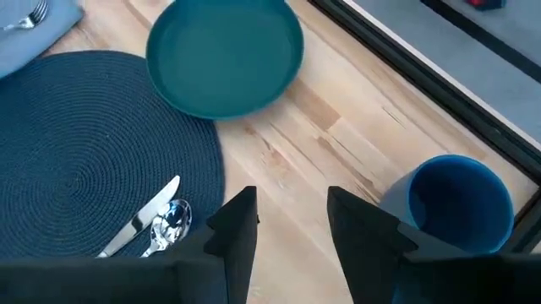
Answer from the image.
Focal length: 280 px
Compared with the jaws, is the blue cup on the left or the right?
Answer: right
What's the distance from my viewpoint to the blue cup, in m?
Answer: 0.268
